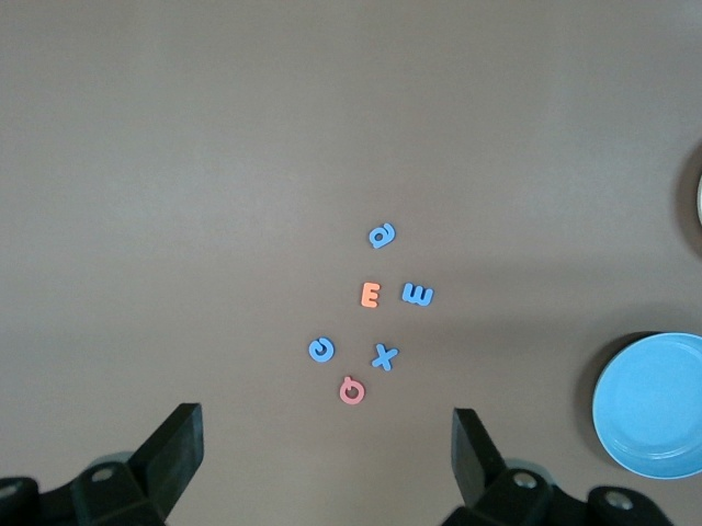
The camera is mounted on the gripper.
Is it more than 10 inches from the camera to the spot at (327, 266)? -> Yes
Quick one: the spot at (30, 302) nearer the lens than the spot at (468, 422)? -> No
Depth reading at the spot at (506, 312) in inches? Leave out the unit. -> 22.3
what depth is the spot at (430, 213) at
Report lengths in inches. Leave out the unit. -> 21.9
